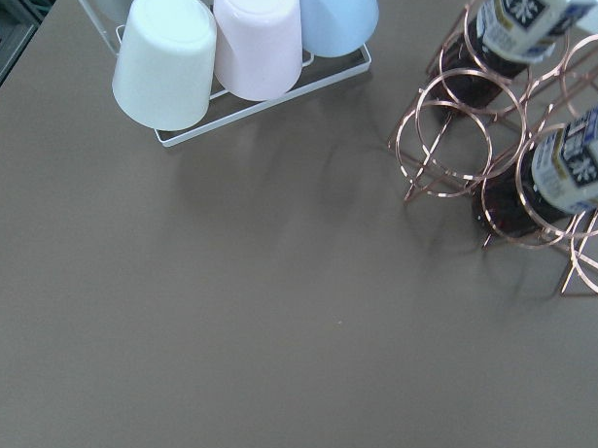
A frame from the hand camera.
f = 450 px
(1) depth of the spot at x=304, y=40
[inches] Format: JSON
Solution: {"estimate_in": 14.8}
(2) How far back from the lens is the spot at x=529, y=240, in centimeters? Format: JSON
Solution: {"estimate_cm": 44.7}
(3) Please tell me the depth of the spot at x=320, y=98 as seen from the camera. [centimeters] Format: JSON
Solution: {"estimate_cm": 46.5}
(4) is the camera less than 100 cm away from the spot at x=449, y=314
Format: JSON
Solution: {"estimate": true}
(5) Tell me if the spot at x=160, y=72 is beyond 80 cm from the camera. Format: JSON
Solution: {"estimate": false}
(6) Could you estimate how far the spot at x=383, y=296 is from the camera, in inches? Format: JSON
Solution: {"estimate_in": 17.1}
